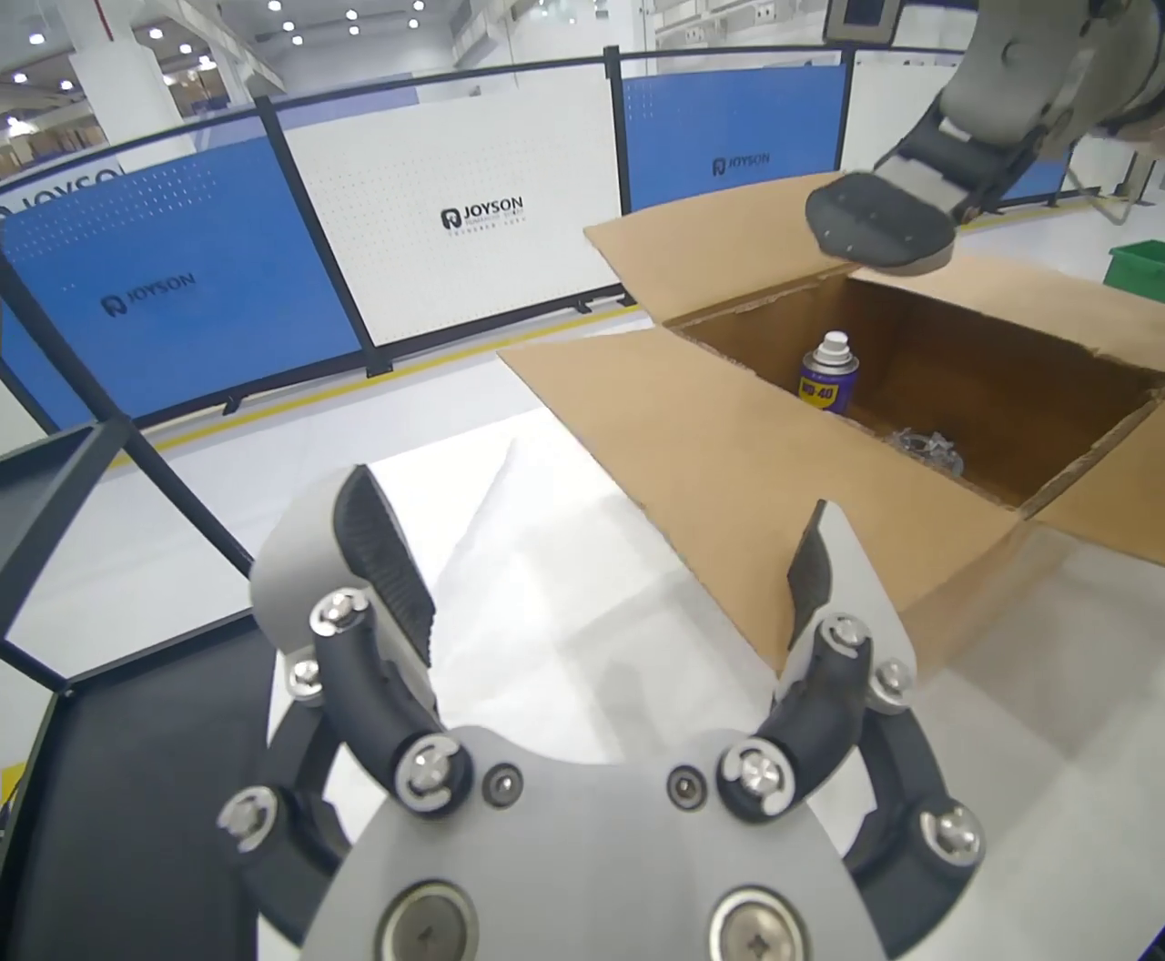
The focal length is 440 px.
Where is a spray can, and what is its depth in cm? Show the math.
Location: (827, 369)
Edges: (802, 363), (857, 377)
Span in pixels = sqrt((857 - 802)^2 + (377 - 363)^2) = 57 px
True span: about 4.4 cm
Distance from the camera = focal length * true span / span in pixels = 440 * 4.4 / 57 = 34.0 cm
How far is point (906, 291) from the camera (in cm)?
32.7
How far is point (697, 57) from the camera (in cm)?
201.2
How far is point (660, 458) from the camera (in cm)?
18.7
